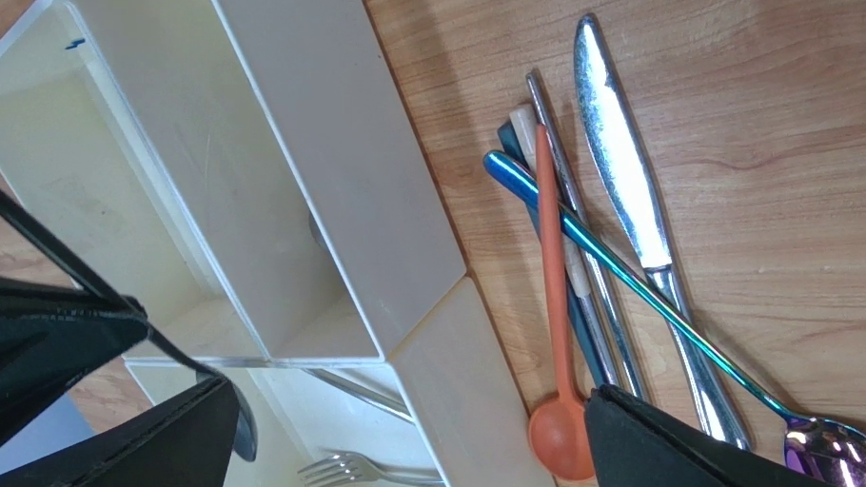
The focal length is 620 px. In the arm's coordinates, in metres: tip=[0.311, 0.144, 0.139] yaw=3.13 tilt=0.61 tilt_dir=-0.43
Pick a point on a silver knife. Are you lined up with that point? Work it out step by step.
Silver knife: pixel (631, 177)
Going straight down, the gripper lands at: (588, 194)
Error right in the picture ≈ 0.016 m
Error up in the picture ≈ 0.011 m
Picture right, in the arm's axes = (cos(yaw), sin(yaw)) = (cos(3.13), sin(3.13)) = (-1.000, 0.012)
Picture up, in the arm's axes = (-sin(yaw), cos(yaw)) = (-0.012, -1.000)
Move = error right · picture right + error up · picture up = 0.016 · (-1.000, 0.012) + 0.011 · (-0.012, -1.000) = (-0.016, -0.011) m
Goal = tip + move = (0.311, 0.144) + (-0.016, -0.011) = (0.295, 0.133) m
Length of the move = √((-0.016)² + (-0.011)²) = 0.019 m
Lined up (within 0.02 m)? 0.019 < 0.02, so yes
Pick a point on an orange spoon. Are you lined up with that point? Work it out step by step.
Orange spoon: pixel (555, 419)
Going straight down, the gripper lands at: (588, 194)
Error right in the picture ≈ 0.005 m (measured in the arm's xy plane; from this camera angle, the point appears left of the landing spot)
Error up in the picture ≈ -0.116 m
Picture right, in the arm's axes = (cos(yaw), sin(yaw)) = (cos(3.13), sin(3.13)) = (-1.000, 0.012)
Picture up, in the arm's axes = (-sin(yaw), cos(yaw)) = (-0.012, -1.000)
Move = error right · picture right + error up · picture up = 0.005 · (-1.000, 0.012) + (-0.116) · (-0.012, -1.000) = (-0.004, 0.116) m
Goal = tip + move = (0.311, 0.144) + (-0.004, 0.116) = (0.307, 0.260) m
Length of the move = √((-0.004)² + 0.116²) = 0.116 m
Lined up (within 0.02 m)? 0.116 ≥ 0.02, so no
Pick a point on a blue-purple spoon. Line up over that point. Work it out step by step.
Blue-purple spoon: pixel (838, 456)
Going straight down, the gripper lands at: (588, 194)
Error right in the picture ≈ 0.110 m
Error up in the picture ≈ -0.071 m
Picture right, in the arm's axes = (cos(yaw), sin(yaw)) = (cos(3.13), sin(3.13)) = (-1.000, 0.012)
Picture up, in the arm's axes = (-sin(yaw), cos(yaw)) = (-0.012, -1.000)
Move = error right · picture right + error up · picture up = 0.110 · (-1.000, 0.012) + (-0.071) · (-0.012, -1.000) = (-0.109, 0.072) m
Goal = tip + move = (0.311, 0.144) + (-0.109, 0.072) = (0.202, 0.216) m
Length of the move = √((-0.109)² + 0.072²) = 0.131 m
Lined up to begin with (within 0.02 m)? 0.131 ≥ 0.02, so no
